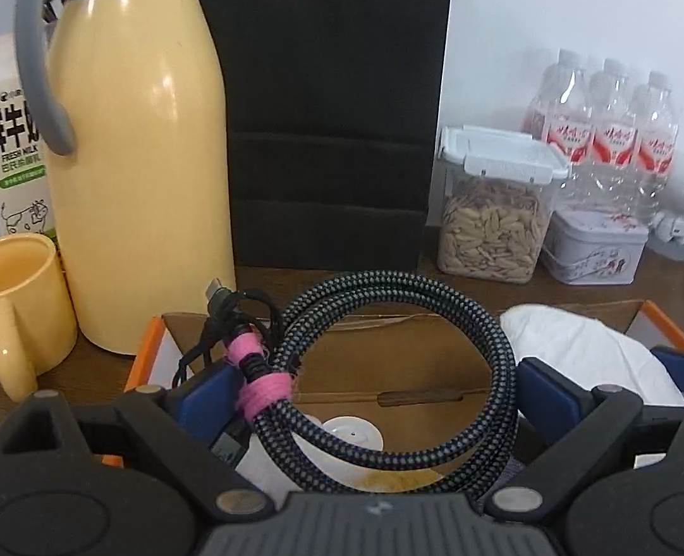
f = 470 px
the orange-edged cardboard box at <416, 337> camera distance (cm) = 28.1
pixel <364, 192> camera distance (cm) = 41.6
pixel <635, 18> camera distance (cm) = 41.3
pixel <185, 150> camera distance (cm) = 28.2
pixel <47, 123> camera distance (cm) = 21.6
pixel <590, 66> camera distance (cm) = 43.7
